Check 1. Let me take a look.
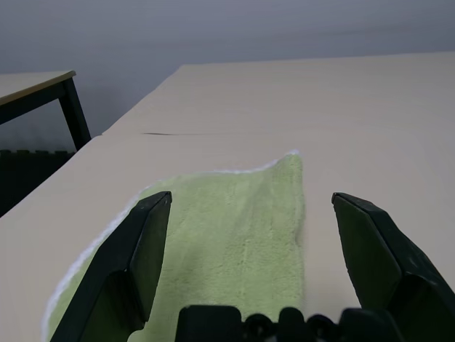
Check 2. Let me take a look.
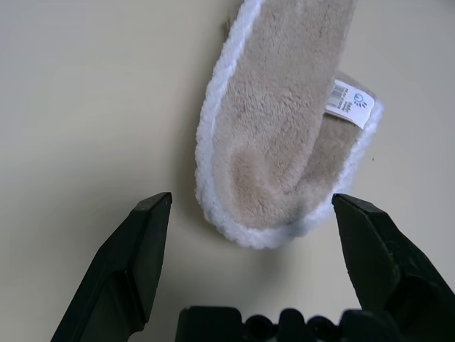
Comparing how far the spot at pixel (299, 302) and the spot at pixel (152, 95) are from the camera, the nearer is the spot at pixel (299, 302).
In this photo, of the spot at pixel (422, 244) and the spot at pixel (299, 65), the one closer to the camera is the spot at pixel (299, 65).
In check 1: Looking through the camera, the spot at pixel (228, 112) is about 21.7 inches away.
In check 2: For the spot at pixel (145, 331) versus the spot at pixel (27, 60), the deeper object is the spot at pixel (27, 60).
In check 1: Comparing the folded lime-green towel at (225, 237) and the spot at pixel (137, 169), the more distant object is the spot at pixel (137, 169).
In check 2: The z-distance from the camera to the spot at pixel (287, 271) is 7.0 inches.
